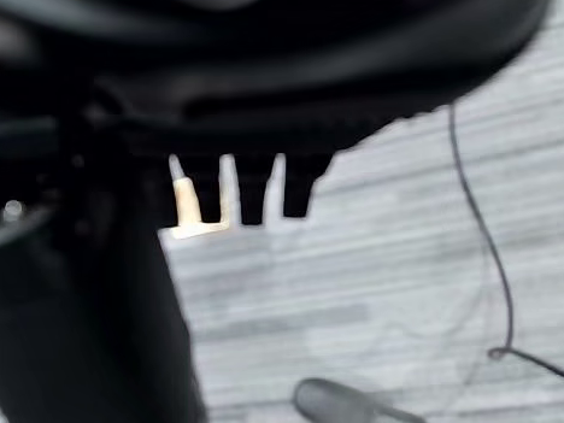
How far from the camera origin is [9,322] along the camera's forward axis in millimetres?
63

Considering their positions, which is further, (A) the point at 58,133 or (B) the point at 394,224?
(B) the point at 394,224

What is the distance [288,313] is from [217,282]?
0.491ft

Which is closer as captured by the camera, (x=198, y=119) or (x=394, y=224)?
(x=198, y=119)

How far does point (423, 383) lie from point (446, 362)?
5.0cm

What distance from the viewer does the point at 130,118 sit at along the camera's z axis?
60 mm

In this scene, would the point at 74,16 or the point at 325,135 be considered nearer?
the point at 74,16

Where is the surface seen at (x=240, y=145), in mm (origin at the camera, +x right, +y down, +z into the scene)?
(-9, -13, 74)

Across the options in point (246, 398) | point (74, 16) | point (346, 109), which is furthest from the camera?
point (246, 398)

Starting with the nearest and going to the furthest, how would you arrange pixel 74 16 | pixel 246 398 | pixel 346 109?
pixel 74 16, pixel 346 109, pixel 246 398

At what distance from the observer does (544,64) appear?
0.708 m

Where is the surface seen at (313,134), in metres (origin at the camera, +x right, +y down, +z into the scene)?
(0.006, -0.015, 0.071)

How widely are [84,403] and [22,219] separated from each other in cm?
4.2

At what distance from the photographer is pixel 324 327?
0.631 meters

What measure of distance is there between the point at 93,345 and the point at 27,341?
0.040 feet

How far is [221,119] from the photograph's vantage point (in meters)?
0.063

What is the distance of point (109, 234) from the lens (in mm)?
67

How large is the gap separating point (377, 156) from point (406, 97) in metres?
0.667

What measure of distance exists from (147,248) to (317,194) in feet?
2.077

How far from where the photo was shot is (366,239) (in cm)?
66.4

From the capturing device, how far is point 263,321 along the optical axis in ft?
2.138

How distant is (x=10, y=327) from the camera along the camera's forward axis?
64 millimetres

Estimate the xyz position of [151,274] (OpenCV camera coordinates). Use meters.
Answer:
(-0.029, 0.014, 0.078)
